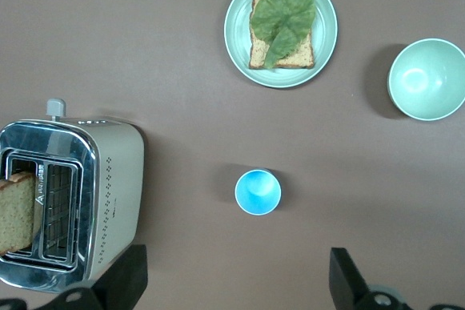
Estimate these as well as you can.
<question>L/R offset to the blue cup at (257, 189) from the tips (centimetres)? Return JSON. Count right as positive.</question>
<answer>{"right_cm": 0.7}</answer>
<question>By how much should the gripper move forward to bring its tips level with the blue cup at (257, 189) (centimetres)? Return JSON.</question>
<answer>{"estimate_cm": 42.1}</answer>
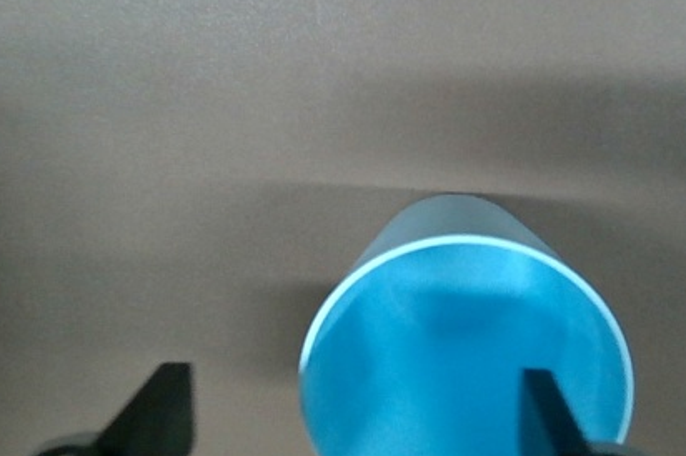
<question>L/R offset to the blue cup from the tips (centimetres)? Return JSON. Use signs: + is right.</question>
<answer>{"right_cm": 3.1}</answer>
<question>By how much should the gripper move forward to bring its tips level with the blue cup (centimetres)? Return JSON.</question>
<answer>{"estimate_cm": 6.4}</answer>
